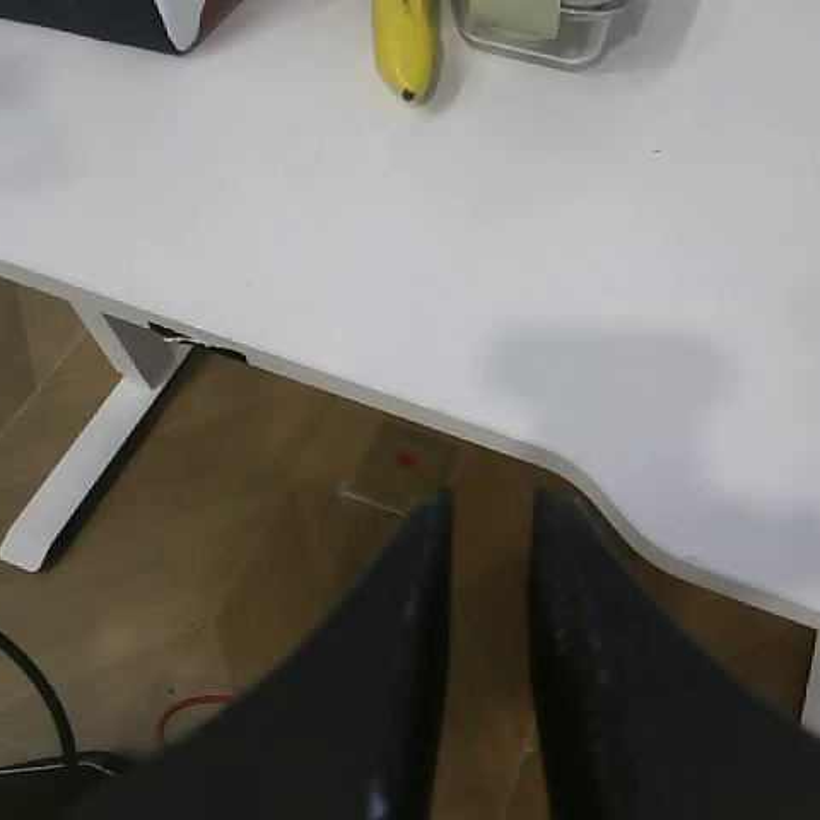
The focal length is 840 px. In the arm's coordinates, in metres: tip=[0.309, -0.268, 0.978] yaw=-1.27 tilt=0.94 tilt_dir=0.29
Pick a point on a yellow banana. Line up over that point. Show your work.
Yellow banana: pixel (407, 24)
Spot straight below the gripper: (468, 721)
Error right in the picture ≈ -0.030 m
Error up in the picture ≈ 0.321 m
Picture right, in the arm's axes = (cos(yaw), sin(yaw)) = (cos(-1.27), sin(-1.27)) = (0.296, -0.955)
Picture up, in the arm's axes = (-sin(yaw), cos(yaw)) = (0.955, 0.296)
Move = error right · picture right + error up · picture up = -0.030 · (0.296, -0.955) + 0.321 · (0.955, 0.296) = (0.298, 0.124) m
Goal = tip + move = (0.309, -0.268) + (0.298, 0.124) = (0.607, -0.144) m
Length of the move = √(0.298² + 0.124²) = 0.323 m
Lined up to begin with (within 0.02 m)? 0.323 ≥ 0.02, so no
